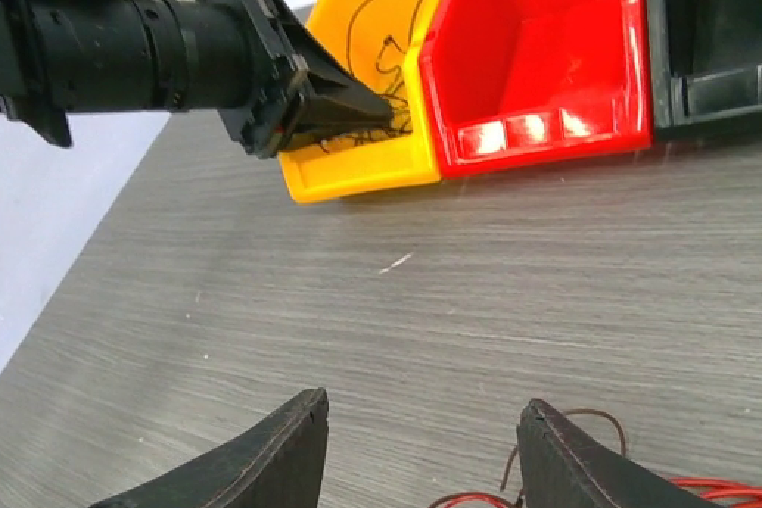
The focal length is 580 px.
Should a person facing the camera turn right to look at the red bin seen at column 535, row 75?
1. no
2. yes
1
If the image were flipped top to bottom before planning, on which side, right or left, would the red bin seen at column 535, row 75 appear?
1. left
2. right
2
